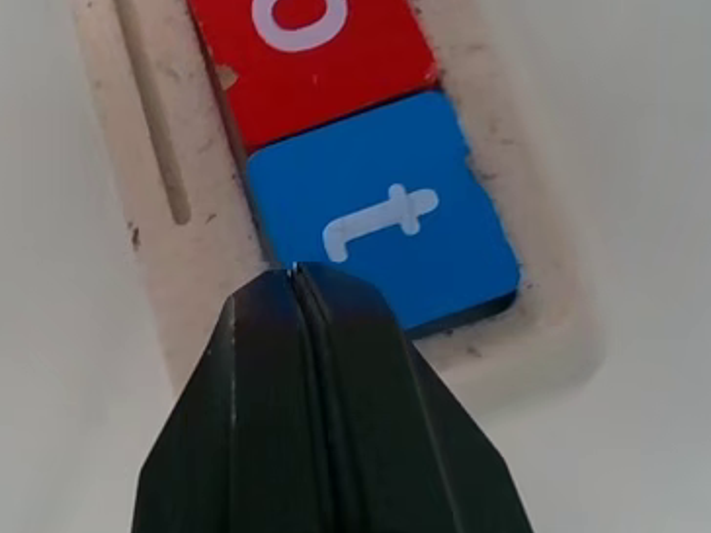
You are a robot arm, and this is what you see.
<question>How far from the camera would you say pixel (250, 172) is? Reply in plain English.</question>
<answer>Looks like 111 mm.</answer>
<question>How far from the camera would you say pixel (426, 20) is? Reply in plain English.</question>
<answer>Looks like 119 mm.</answer>
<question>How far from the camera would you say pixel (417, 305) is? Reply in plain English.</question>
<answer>Looks like 107 mm.</answer>
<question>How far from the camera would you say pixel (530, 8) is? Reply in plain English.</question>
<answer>Looks like 124 mm.</answer>
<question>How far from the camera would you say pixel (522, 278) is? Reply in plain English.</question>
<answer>Looks like 113 mm.</answer>
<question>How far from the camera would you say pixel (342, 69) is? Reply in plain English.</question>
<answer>Looks like 114 mm.</answer>
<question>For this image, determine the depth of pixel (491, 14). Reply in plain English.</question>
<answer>Maybe 124 mm.</answer>
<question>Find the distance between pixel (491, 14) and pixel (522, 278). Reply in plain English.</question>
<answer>About 43 mm.</answer>
